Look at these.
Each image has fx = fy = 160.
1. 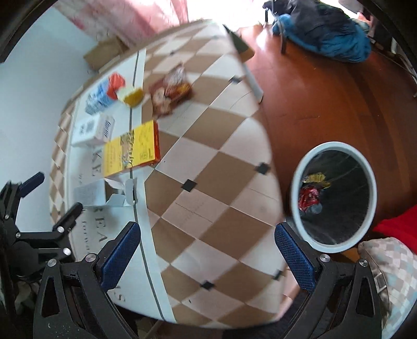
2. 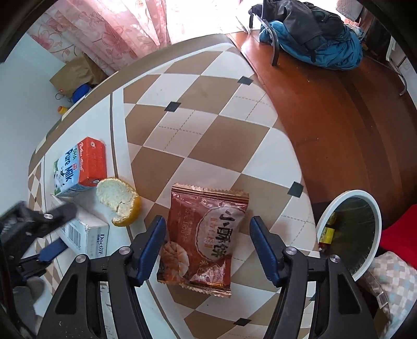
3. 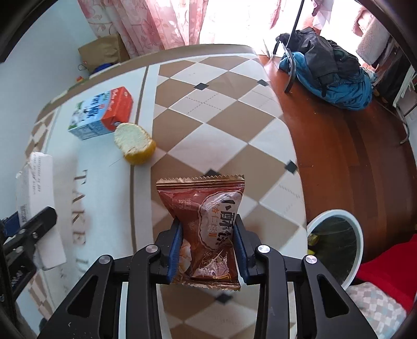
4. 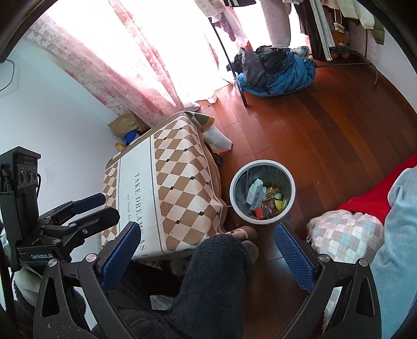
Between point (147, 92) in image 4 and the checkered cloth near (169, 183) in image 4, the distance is 87.2 cm.
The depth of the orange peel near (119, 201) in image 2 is 13.9 cm.
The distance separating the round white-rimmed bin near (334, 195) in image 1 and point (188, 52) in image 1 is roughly 56.7 cm.
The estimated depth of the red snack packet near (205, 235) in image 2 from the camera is 11.2 cm.
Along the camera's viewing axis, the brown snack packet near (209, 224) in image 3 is 10.5 cm out.
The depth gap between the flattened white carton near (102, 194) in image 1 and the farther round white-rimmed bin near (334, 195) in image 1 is 23.8 cm.
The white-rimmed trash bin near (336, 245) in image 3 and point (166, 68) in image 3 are 61.5 cm apart.
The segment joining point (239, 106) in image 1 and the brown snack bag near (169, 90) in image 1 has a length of 8.8 cm.
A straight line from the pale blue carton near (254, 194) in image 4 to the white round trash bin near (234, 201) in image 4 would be 12.9 cm long.
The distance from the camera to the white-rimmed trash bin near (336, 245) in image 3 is 34.5 cm.
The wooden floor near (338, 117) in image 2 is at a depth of 51.5 cm.
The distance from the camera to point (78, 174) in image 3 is 16.2 cm.
